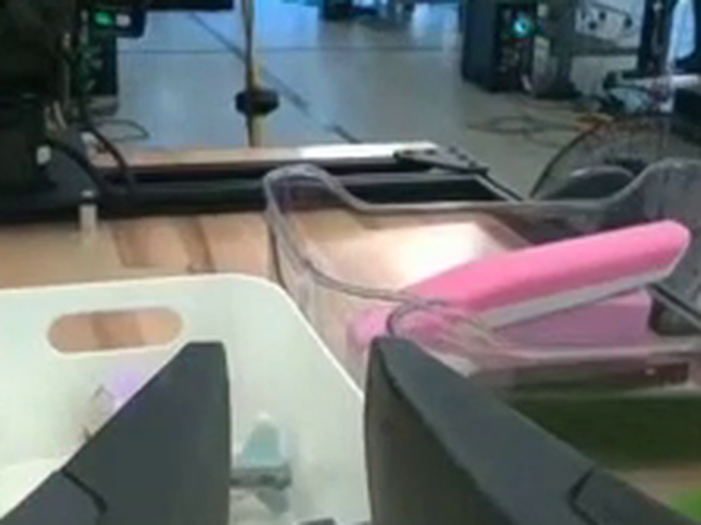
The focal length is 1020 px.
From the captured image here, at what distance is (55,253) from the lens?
67.9cm

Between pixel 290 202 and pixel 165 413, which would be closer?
pixel 165 413

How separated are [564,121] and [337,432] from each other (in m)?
4.581

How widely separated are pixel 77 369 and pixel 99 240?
0.286 meters

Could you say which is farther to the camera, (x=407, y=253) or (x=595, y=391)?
(x=407, y=253)

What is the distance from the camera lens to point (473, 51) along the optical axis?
17.917 ft

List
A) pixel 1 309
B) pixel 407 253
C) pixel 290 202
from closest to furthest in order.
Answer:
pixel 1 309, pixel 407 253, pixel 290 202

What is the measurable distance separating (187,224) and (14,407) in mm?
343

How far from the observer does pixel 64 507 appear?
0.223 feet

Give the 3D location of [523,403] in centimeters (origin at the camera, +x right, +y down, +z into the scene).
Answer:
(6.4, 5.3, 40.5)

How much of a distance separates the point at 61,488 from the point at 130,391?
14.93 inches

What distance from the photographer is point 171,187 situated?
0.788 meters

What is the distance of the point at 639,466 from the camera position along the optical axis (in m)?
0.415

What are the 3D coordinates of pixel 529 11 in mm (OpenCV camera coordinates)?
(885, -1277, 5273)

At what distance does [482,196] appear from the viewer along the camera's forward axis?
2.751 ft

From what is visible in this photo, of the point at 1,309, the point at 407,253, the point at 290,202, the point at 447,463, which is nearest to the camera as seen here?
the point at 447,463

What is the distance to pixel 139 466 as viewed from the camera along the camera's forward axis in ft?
0.244

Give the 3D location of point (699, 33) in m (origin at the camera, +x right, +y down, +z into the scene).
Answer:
(1.539, -1.035, 4.769)

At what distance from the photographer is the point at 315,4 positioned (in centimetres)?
576.2

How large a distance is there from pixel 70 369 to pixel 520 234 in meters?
0.423

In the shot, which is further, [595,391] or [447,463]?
[595,391]

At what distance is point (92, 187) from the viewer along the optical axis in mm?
733

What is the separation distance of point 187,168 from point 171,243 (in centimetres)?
13.3
